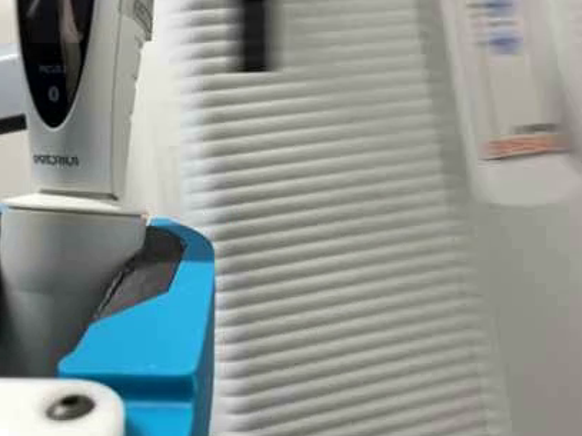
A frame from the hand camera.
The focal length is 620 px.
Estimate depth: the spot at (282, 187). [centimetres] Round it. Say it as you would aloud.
Twenty-eight centimetres.
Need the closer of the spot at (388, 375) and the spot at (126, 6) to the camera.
The spot at (126, 6).
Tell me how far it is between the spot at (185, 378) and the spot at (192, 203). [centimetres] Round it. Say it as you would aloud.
Twenty-one centimetres.
